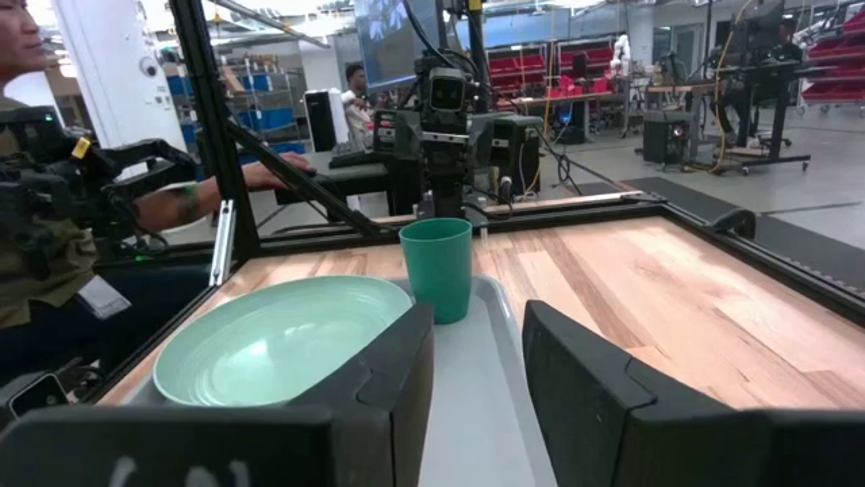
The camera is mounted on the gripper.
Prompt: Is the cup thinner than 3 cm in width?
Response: no

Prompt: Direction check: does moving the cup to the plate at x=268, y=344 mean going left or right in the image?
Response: left

